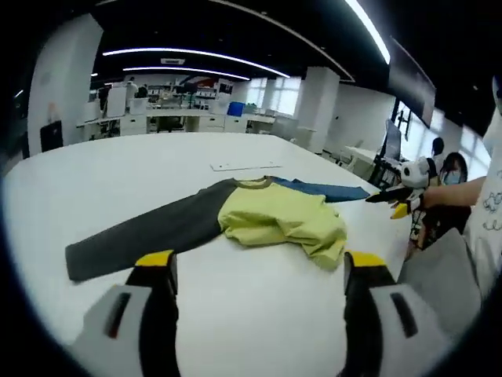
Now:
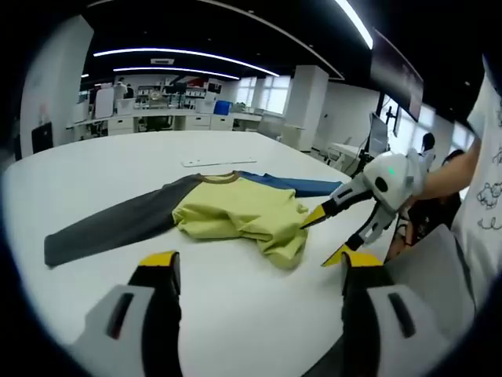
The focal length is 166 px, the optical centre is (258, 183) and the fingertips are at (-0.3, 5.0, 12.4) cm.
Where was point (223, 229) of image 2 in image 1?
[272, 235]
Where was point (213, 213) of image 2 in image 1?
[259, 219]
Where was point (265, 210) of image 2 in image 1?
[306, 215]
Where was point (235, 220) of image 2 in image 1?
[283, 226]
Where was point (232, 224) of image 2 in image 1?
[280, 229]
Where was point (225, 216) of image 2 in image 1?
[272, 222]
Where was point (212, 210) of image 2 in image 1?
[259, 217]
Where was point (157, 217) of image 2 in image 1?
[202, 224]
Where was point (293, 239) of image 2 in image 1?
[335, 242]
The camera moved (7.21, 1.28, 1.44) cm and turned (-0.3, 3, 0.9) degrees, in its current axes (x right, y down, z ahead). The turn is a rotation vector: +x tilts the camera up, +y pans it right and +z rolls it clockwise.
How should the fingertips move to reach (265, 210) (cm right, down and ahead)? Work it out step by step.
Same point in image 1: (306, 215)
Lens distortion: small
Corrected for the turn = (306, 215) rotated by (0.3, -3, -0.9) degrees = (297, 213)
Parallax in x = 297 - 265 = 32 px
Pixels from centre = 297 - 258 = 39 px
Depth = (focal length · move right - pixels from centre · move ahead) / parallax = (166 · 7.21 - 39 · 1.44) / 32 = (1196.86 - 56.16) / 32 = 1140.7 / 32 = 35.6 cm
Right of the camera = (x - centre x) · depth / focal length = (265 - 258) · 35.6 / 166 = 1.5 cm
Down from the camera = (y - centre y) · depth / focal length = (210 - 183) · 35.6 / 166 = 5.8 cm
From the fingertips = (right, down, depth) - fingertips = (1.5, 5.8, 35.6) - (-0.3, 5.0, 12.4) = (1.8, 0.8, 23.2) cm
Between the fingers? no
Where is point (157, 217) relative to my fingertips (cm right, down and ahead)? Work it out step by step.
Same point in image 1: (202, 224)
Lens distortion: too large to triangulate
Depth by eye ≈ 27.2 cm
Right of the camera ≈ -19.6 cm
Down from the camera ≈ 6.4 cm
From the fingertips = (right, down, depth) - fingertips = (-19.6, 6.4, 27.2) - (-0.3, 5.0, 12.4) = (-19.3, 1.4, 14.8) cm
Between the fingers? no
